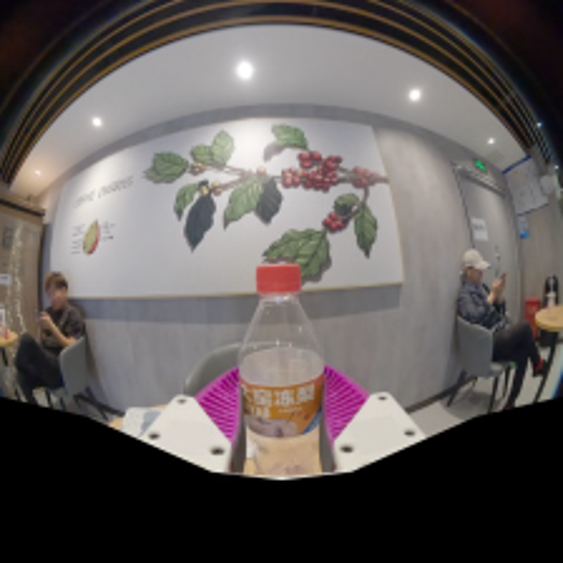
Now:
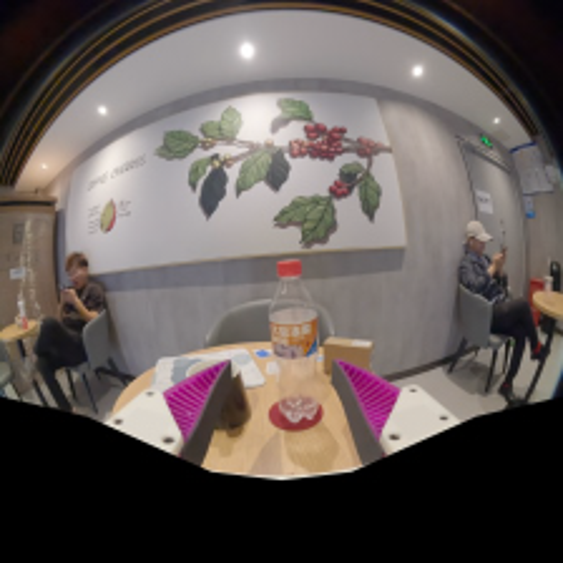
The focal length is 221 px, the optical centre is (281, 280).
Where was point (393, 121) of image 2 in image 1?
[389, 150]
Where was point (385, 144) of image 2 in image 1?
[382, 174]
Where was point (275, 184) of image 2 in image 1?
[265, 216]
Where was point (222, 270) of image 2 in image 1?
[205, 307]
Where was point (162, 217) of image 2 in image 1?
[144, 244]
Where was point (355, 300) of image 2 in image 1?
[350, 341]
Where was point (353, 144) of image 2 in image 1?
[348, 174]
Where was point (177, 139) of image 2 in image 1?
[166, 162]
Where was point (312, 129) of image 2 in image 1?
[307, 157]
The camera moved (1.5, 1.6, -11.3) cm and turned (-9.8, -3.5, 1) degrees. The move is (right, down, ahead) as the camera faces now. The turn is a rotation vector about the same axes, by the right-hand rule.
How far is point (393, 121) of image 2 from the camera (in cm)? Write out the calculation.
In image 1: (389, 150)
Lens distortion: too large to triangulate
Depth by eye: about 122.1 cm
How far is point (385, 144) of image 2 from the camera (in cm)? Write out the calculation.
In image 1: (382, 174)
Lens distortion: too large to triangulate
Depth by eye: about 122.6 cm
